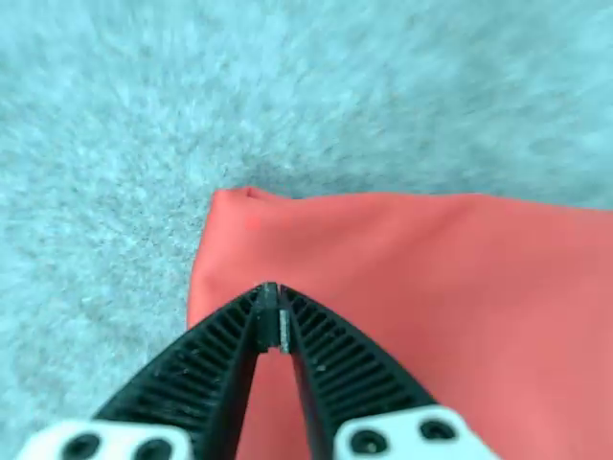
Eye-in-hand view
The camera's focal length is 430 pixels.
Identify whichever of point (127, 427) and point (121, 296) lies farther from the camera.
point (121, 296)
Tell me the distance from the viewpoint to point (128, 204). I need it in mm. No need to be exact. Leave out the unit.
153
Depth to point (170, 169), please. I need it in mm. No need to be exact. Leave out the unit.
149
